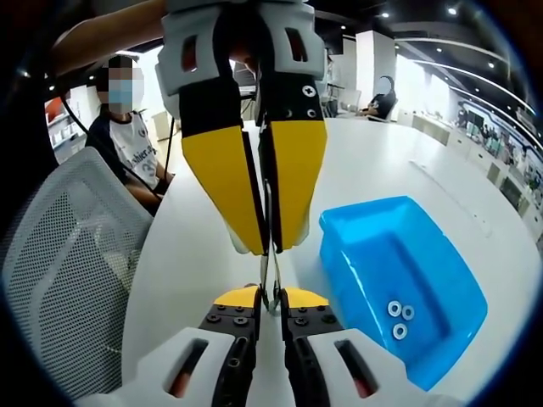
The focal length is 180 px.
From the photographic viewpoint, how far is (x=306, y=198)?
0.204 ft

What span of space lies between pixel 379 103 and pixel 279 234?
8.031 feet

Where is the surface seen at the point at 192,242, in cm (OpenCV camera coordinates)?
(-9.7, 4.2, 19.4)

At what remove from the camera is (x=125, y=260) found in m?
0.17

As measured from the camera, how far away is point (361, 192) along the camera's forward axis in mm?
260

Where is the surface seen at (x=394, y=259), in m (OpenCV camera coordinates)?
(0.132, 0.058, 0.157)

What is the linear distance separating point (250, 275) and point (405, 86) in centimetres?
477.3

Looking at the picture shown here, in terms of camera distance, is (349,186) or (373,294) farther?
(349,186)

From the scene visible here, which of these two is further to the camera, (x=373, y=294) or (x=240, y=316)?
(x=373, y=294)

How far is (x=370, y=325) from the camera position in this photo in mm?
83

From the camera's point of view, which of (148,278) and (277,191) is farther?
(148,278)

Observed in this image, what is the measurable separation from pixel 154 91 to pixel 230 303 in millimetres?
4611

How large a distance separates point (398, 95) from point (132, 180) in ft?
15.50

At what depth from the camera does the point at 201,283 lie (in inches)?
6.01

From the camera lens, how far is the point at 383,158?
1.209 ft

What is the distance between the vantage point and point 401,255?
0.521 ft

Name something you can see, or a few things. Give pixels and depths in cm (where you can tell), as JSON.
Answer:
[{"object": "container", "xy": [373, 246], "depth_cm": 17.4}, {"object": "mesh chair", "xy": [68, 254]}, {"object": "seated person", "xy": [127, 127]}]

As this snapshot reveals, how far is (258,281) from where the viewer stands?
156 millimetres
